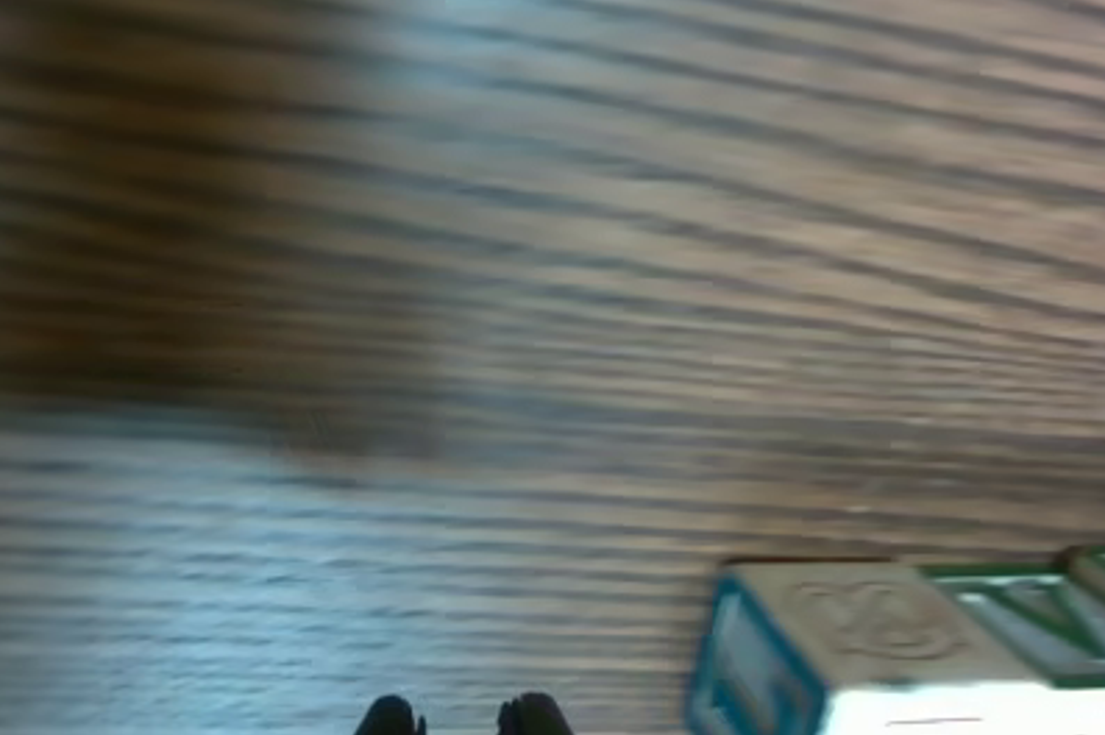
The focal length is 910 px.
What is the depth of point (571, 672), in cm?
13.4
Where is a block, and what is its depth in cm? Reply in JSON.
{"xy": [864, 697], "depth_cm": 10.5}
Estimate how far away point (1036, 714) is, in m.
0.11
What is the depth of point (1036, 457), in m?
0.14
